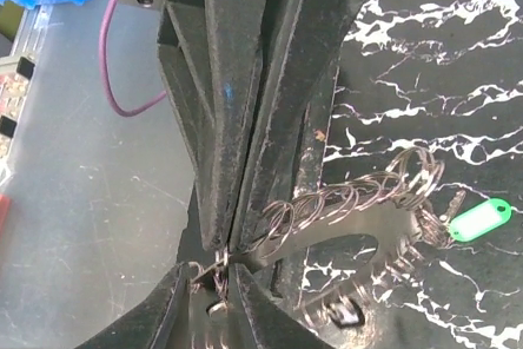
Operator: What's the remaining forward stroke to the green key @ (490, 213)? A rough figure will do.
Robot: I'd say 162 millimetres.
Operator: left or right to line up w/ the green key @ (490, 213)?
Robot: Right, I think.
